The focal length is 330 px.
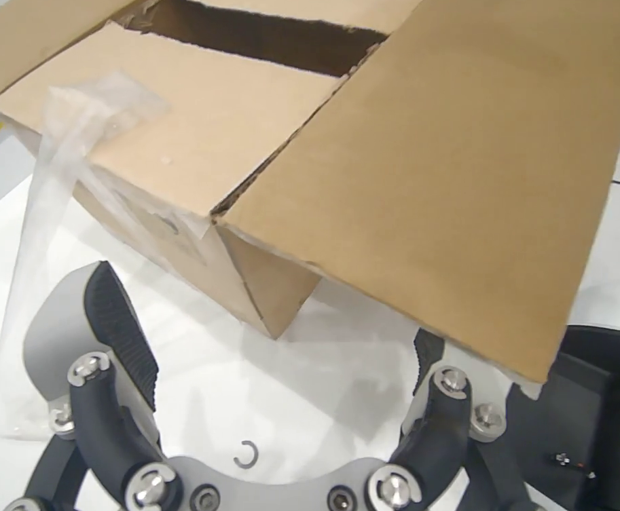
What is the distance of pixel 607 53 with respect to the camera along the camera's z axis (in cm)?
16.3

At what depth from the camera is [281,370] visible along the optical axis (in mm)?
254

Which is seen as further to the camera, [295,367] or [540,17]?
[295,367]

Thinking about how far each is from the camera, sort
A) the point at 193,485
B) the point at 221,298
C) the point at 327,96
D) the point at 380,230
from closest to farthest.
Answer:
the point at 193,485
the point at 380,230
the point at 327,96
the point at 221,298

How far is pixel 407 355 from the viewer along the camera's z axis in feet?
0.837

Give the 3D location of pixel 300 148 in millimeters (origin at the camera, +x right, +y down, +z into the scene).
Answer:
(-4, -47, 144)

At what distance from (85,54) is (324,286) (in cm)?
26.3

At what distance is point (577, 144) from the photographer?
0.436 ft

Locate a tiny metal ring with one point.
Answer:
(244,454)

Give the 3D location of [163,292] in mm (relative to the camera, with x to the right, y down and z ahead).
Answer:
(-141, 36, 299)

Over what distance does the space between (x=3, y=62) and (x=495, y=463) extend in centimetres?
38.3

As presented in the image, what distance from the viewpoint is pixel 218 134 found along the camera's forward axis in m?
0.157

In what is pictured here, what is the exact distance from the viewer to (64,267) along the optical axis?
1.056ft

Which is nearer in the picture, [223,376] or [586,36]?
[586,36]

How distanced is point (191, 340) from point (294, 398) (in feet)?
0.337

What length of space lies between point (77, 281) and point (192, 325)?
0.650ft

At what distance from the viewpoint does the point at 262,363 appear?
0.258 m

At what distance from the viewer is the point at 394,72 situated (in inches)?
6.52
